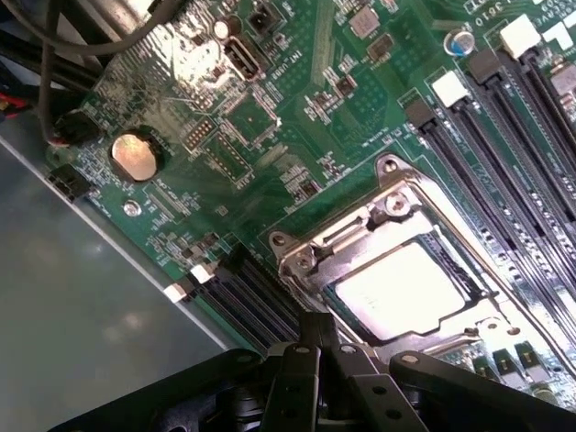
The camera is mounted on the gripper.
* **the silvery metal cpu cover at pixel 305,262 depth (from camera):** 15cm
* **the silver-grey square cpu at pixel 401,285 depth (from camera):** 15cm
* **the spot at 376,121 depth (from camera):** 13cm
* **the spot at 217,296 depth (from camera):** 17cm
